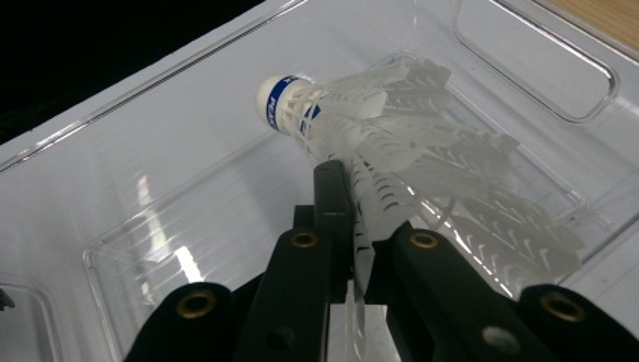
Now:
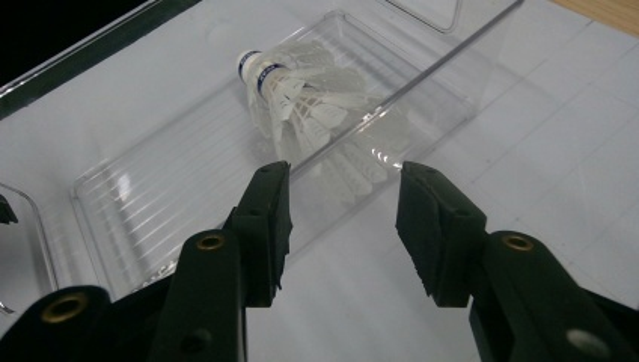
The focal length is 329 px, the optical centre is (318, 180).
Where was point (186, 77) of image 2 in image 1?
[224, 119]
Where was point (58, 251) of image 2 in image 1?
[68, 337]
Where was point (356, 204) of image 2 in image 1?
hidden
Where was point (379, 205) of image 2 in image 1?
hidden
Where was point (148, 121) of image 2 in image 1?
[179, 173]
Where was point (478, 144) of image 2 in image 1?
[591, 255]
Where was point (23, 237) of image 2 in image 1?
[25, 312]
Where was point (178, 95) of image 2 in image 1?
[215, 142]
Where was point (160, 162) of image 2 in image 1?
[195, 231]
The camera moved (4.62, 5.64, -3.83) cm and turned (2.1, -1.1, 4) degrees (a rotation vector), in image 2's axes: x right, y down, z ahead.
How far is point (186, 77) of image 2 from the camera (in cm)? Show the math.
Same point in image 1: (224, 119)
Lens distortion: small
With the camera's turn undone = (224, 119) rotated by (-2.1, 1.1, -4) degrees = (228, 138)
Shift in y = 138 − 77 = 61 px
Pixels from centre = 138 − 180 = -42 px
Depth = (focal length × move down − pixels from centre × move ahead) / shift = (329 × 5.64 − (-42) × (-3.83)) / 61 = (1855.56 − 160.86) / 61 = 1694.7 / 61 = 27.8 cm
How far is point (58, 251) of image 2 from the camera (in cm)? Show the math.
Same point in image 1: (68, 337)
Lens distortion: small
With the camera's turn undone = (68, 337) rotated by (-2.1, 1.1, -4) degrees = (85, 367)
Shift in y = 367 − 251 = 116 px
Pixels from centre = 367 − 180 = 187 px
Depth = (focal length × move down − pixels from centre × move ahead) / shift = (329 × 5.64 − 187 × (-3.83)) / 116 = (1855.56 − (-716.21)) / 116 = 2571.77 / 116 = 22.2 cm
